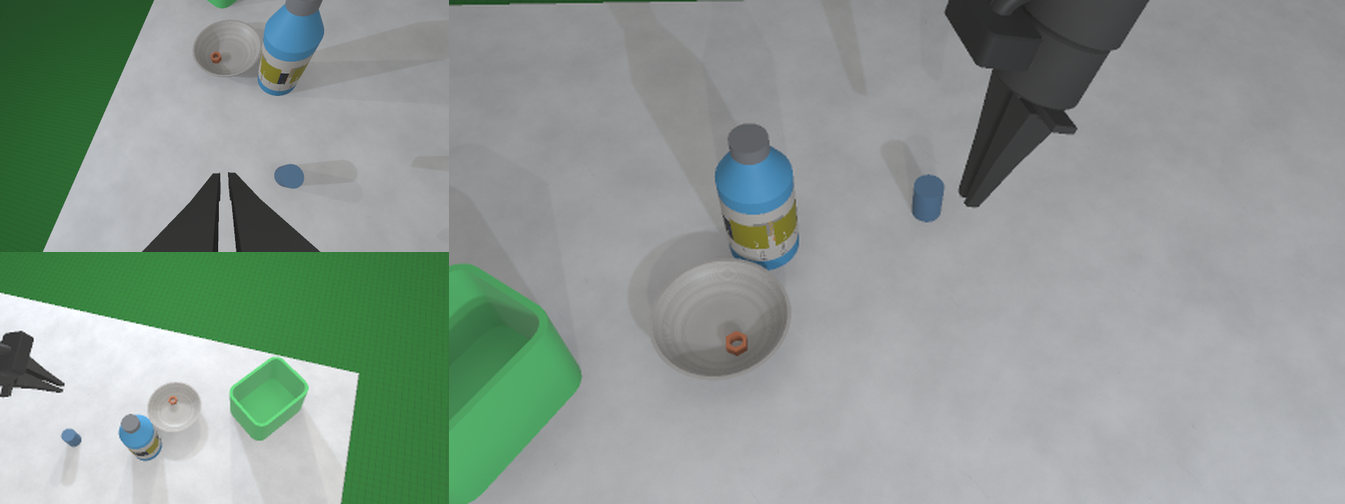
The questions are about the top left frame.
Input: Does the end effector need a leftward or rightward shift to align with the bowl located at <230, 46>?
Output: Right
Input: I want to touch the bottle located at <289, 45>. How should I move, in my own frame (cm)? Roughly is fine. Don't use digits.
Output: Right by six centimetres, then up by twelve centimetres, then forward by four centimetres
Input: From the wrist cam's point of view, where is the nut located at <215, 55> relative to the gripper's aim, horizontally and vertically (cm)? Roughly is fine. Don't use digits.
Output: Left by one centimetre, then up by fifteen centimetres
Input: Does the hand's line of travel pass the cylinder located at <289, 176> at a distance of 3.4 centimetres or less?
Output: No
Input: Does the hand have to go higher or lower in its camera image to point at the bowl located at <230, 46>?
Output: Up
